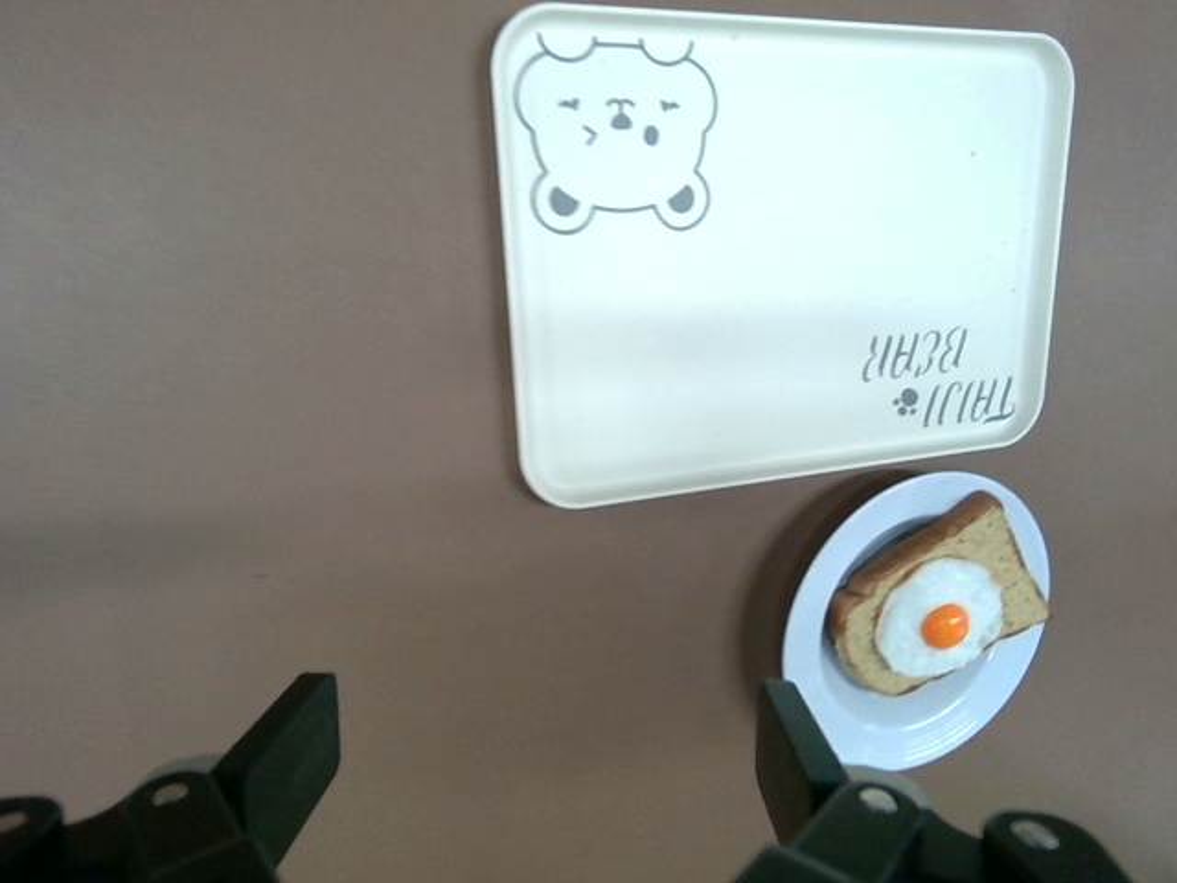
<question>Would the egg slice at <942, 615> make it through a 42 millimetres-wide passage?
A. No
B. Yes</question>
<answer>A.</answer>
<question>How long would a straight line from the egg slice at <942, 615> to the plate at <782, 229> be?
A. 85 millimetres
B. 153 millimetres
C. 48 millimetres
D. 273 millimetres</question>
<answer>D.</answer>
